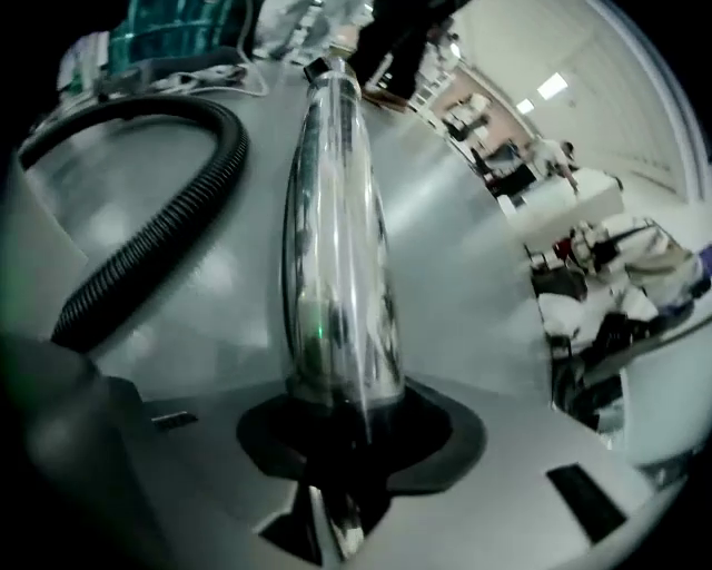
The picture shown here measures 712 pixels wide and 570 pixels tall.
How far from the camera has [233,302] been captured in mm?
113

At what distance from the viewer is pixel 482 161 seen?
2.35 metres

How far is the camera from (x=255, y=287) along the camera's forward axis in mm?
126

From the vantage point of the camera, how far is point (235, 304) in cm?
11.4

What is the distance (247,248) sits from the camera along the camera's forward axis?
13.2cm

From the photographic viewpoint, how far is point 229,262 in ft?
0.40

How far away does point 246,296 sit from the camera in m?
0.12

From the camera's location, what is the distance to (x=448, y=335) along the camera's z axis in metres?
0.22
